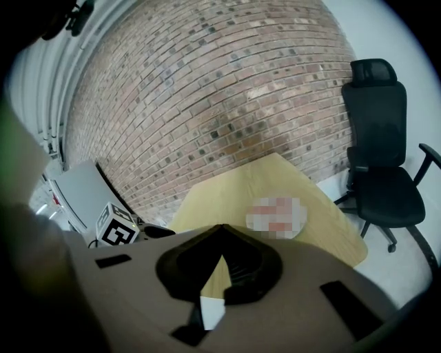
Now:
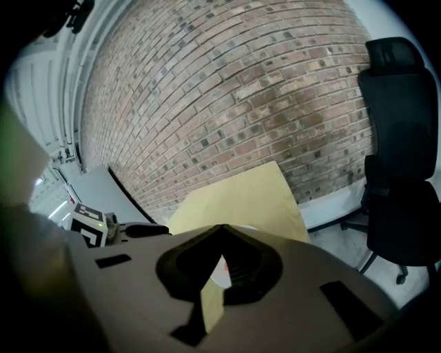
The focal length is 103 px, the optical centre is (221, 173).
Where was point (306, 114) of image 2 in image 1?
[301, 115]
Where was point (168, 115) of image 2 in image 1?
[179, 105]
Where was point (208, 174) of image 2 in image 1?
[214, 165]
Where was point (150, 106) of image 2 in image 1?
[160, 95]
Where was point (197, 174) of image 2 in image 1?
[202, 166]
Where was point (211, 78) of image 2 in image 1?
[227, 77]
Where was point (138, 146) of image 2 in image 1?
[138, 137]
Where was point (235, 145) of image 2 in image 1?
[243, 138]
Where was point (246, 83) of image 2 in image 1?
[256, 86]
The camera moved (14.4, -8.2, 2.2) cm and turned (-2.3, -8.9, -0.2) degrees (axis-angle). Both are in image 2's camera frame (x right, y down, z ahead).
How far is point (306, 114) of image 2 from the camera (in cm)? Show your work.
Match in image 1: (301, 115)
Lens distortion: too large to triangulate
Depth ≈ 35.9 cm
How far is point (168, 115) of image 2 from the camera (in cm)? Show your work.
Match in image 1: (179, 105)
Lens distortion: too large to triangulate
Depth ≈ 51.1 cm
